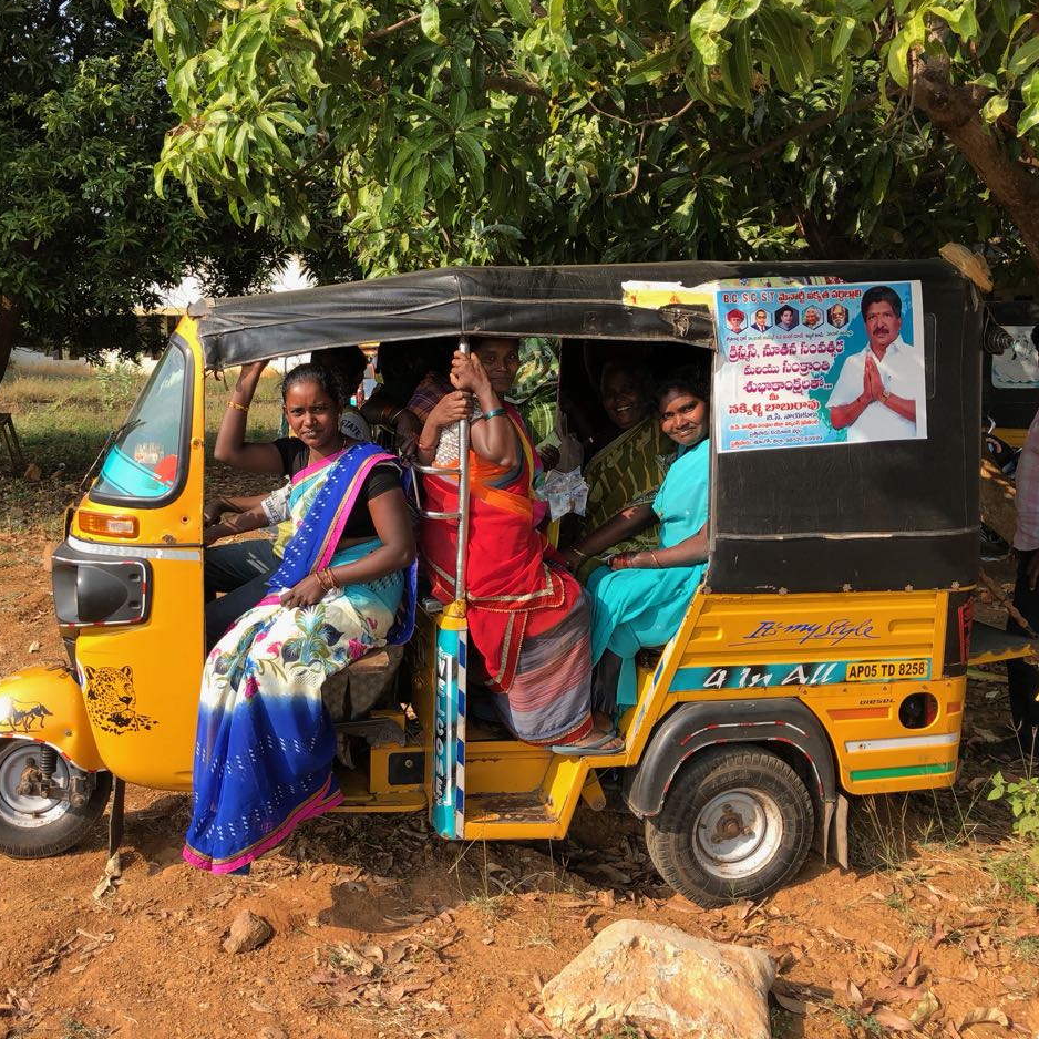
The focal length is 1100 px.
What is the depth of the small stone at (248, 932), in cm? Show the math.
Edge pixels: (258, 915), (230, 954)
Real span ≈ 16.5 cm
Span in pixels = √((258 − 230)² + (954 − 915)²) = 48 px
Distance from the camera = focal length × real span / span in pixels = 1100 × 16.5 / 48 = 378.1 cm
